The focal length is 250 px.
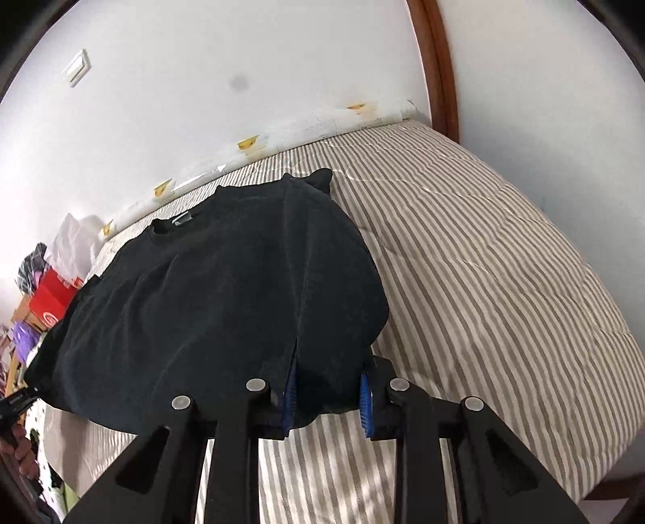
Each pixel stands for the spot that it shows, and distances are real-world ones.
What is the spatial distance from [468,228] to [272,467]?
0.774 ft

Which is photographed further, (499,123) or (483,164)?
(499,123)

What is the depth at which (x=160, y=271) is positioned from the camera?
246 mm

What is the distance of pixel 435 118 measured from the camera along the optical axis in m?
0.446

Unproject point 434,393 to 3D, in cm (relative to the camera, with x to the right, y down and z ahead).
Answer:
(5.9, 6.7, 12.2)

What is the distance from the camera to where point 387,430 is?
6.7 cm

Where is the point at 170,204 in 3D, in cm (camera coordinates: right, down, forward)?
(-35.3, -15.7, 46.4)

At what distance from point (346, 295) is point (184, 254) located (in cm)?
21.2

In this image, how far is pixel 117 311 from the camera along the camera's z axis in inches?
8.82

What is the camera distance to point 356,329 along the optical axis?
0.400 ft

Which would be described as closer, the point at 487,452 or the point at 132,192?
the point at 487,452

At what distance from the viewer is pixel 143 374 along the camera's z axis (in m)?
0.162

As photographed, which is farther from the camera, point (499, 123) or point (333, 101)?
point (333, 101)

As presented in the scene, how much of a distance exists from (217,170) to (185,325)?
37.1 centimetres

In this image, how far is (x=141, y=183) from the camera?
1.546 ft

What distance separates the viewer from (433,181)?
0.258 meters

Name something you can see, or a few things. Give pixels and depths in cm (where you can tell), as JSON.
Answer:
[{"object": "wall", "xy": [242, 61]}, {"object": "bed", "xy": [484, 258], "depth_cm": 17.3}]

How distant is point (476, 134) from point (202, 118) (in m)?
0.581
